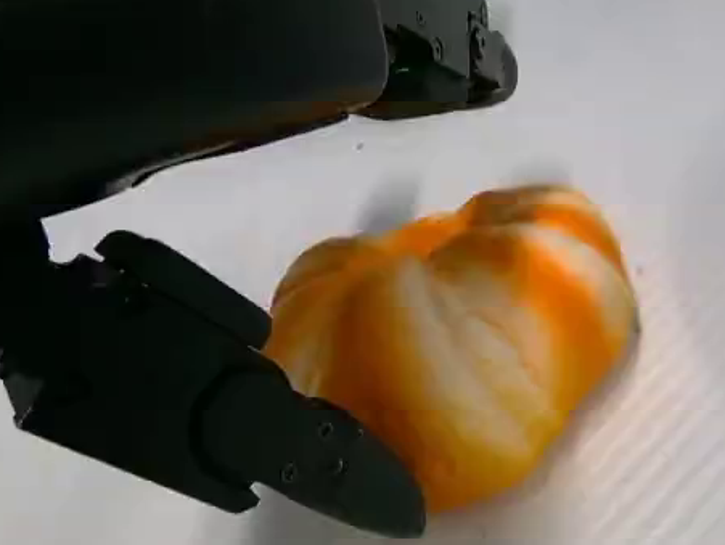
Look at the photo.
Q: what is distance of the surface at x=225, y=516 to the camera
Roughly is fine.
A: 8 in.
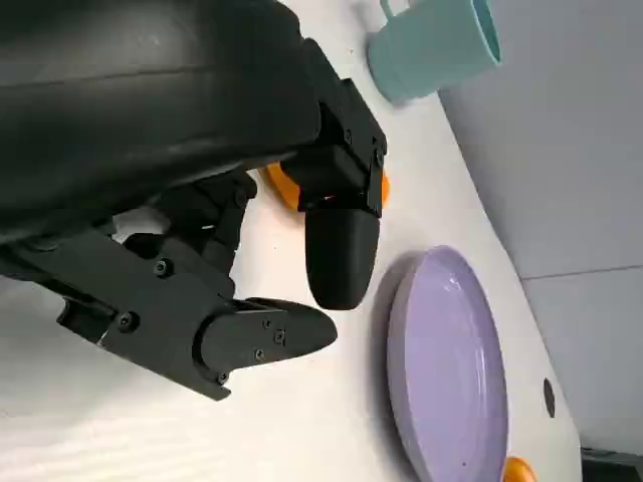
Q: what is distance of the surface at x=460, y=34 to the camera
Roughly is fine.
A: 11 in.
